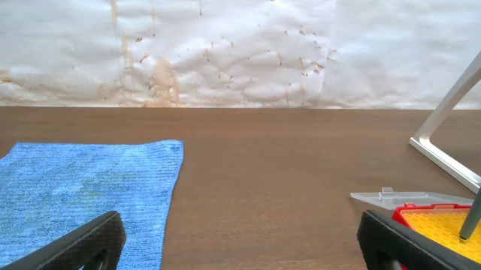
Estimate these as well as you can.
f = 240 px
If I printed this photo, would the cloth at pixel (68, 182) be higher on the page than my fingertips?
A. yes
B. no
A.

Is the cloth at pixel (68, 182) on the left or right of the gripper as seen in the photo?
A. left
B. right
A.

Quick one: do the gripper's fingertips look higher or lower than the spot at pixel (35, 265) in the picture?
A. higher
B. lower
A.

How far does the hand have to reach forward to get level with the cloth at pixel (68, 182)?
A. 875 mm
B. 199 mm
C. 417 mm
B.

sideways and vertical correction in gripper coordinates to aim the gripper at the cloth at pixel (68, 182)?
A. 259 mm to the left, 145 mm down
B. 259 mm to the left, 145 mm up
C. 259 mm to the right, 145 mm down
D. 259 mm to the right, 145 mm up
A.

